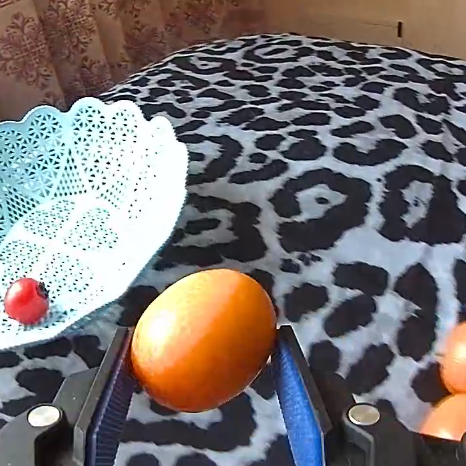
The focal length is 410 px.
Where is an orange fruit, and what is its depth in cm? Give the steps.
Position in the image: (202, 341)
Opposite edges: (148, 394), (259, 284)
Size in the image = √((259 - 148)² + (394 - 284)²) = 156 px
True size ≈ 4.2 cm
Depth = focal length · true size / size in the image = 410 · 4.2 / 156 = 11.0 cm
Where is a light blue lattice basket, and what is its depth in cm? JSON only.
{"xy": [68, 200], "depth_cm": 32.0}
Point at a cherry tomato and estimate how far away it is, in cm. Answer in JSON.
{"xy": [24, 299], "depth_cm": 23.5}
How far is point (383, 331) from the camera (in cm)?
20.5
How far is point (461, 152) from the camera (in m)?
0.285
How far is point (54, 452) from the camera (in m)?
0.068
